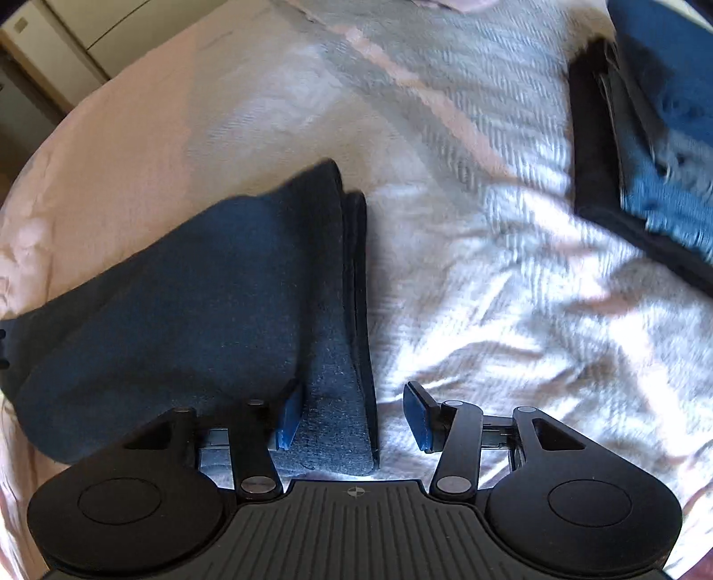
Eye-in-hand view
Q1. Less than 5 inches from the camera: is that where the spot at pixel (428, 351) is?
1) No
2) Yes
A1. 1

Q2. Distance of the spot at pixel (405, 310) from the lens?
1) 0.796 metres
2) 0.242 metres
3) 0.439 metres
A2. 2

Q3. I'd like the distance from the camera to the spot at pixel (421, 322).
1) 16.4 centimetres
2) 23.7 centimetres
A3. 2

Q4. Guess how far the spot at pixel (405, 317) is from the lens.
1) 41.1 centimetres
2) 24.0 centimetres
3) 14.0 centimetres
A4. 2

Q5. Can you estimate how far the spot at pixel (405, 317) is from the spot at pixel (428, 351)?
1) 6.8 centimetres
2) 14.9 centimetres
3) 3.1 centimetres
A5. 3

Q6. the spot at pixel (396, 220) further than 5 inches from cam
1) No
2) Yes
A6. 2

